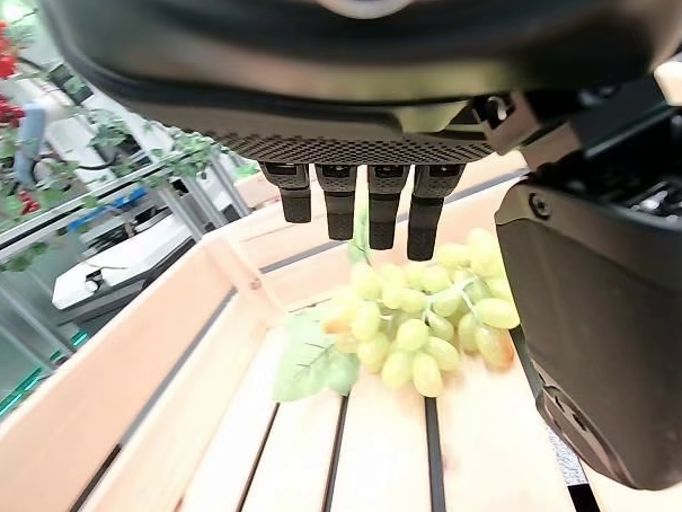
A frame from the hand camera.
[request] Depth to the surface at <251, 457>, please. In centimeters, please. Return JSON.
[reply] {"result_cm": 25}
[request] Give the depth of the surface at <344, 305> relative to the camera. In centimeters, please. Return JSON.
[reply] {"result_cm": 25}
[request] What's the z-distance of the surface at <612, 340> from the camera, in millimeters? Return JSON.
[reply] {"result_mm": 58}
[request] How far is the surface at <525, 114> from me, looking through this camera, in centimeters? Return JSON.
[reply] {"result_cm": 5}
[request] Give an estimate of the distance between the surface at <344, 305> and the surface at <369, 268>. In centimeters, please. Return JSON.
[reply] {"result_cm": 3}
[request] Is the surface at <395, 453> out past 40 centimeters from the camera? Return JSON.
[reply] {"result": false}
